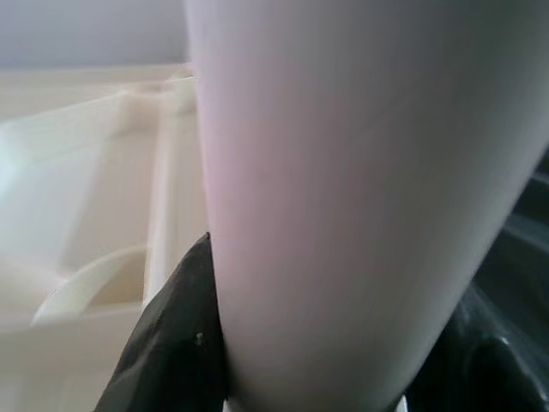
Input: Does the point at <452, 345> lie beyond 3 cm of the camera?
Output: yep
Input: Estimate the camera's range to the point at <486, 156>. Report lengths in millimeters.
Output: 50 mm
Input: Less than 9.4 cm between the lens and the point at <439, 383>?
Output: yep
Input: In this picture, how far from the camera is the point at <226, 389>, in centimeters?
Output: 6.6 cm
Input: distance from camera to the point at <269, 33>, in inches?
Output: 1.8 in
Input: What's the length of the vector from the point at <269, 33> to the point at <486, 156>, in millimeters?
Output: 35 mm
